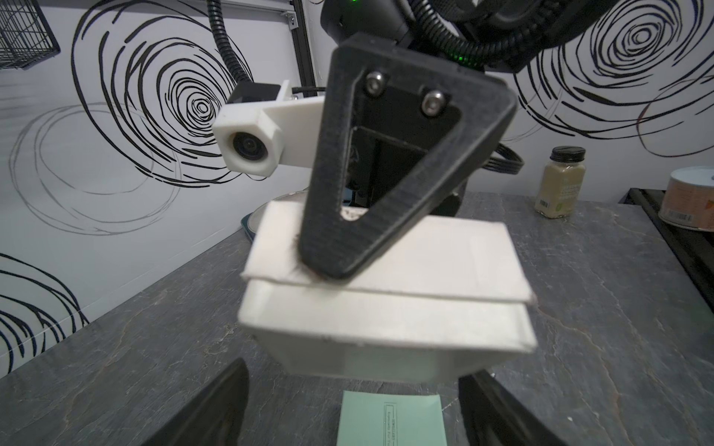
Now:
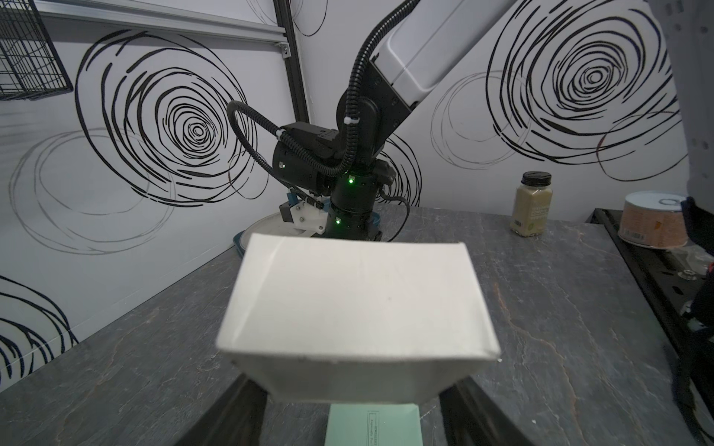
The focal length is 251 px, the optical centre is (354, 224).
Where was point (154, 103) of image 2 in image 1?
[156, 76]
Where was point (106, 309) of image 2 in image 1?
[115, 290]
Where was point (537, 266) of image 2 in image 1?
[566, 250]
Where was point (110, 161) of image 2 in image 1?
[112, 138]
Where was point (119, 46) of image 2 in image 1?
[116, 12]
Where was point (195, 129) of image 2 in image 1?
[199, 106]
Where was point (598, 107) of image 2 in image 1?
[643, 72]
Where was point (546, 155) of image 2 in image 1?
[578, 129]
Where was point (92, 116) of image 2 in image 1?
[90, 89]
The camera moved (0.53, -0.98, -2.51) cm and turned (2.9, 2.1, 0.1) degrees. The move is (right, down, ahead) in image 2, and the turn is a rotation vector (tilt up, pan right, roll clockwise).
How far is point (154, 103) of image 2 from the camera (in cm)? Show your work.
Same point in image 1: (156, 76)
Lens distortion: small, but non-square pixels can throw off triangulation
Depth by eye ≈ 45.7 cm
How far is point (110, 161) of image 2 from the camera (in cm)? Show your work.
Same point in image 1: (112, 138)
Lens distortion: small
Corrected for the turn = (112, 138) rotated by (-2.9, -2.1, -0.1) degrees = (98, 150)
Disparity in x = 98 − 110 = -12 px
Pixels from centre = 98 − 354 = -256 px
Depth = (focal length × move right − pixels from centre × move ahead) ÷ disparity = (251 × 0.53 − (-256) × (-2.51)) ÷ (-12) = (133.03 − 642.56) ÷ (-12) = -509.53 ÷ (-12) = 42.5 cm
